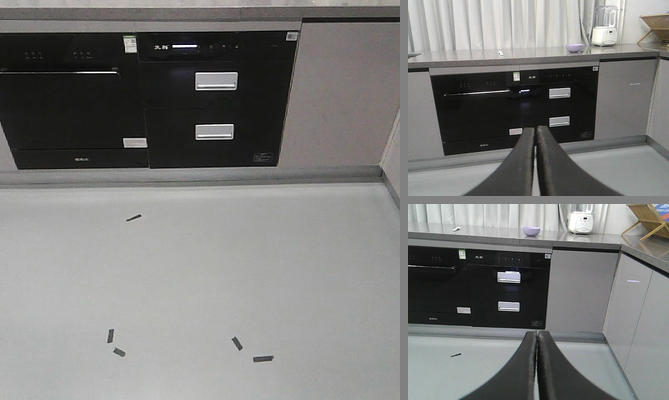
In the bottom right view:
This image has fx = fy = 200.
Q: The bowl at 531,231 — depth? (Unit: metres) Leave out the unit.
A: 1.40
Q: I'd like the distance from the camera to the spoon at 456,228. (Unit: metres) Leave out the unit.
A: 1.51
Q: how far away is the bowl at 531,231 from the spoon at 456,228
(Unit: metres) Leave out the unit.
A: 0.57
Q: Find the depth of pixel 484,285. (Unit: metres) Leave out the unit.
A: 1.48
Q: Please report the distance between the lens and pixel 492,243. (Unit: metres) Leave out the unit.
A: 1.36
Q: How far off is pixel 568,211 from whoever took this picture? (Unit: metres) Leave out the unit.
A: 1.89
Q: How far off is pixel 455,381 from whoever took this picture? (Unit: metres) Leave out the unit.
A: 1.24
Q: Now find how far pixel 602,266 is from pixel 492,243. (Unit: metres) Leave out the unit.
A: 0.76
